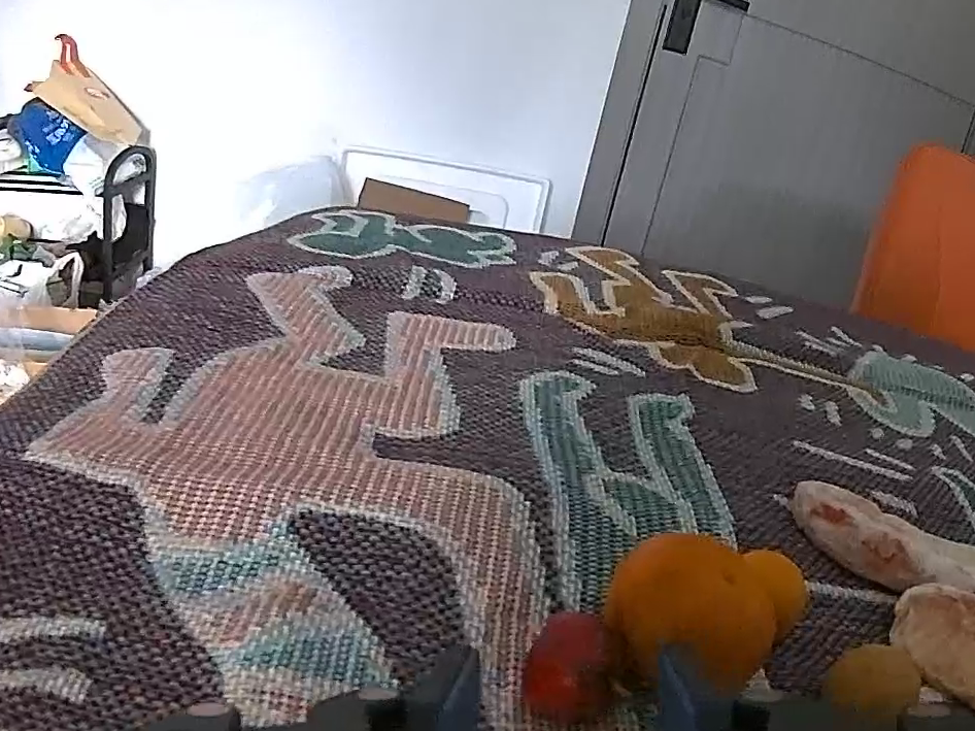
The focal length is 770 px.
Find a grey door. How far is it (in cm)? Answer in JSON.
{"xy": [809, 29], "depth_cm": 140.5}
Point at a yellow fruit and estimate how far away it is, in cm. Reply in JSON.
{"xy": [873, 678], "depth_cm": 18.0}
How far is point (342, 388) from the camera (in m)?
0.270
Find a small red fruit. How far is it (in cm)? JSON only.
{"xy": [569, 680], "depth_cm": 16.3}
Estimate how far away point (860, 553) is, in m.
0.241
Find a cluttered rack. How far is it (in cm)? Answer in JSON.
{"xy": [26, 204], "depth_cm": 128.2}
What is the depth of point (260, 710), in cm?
14.8
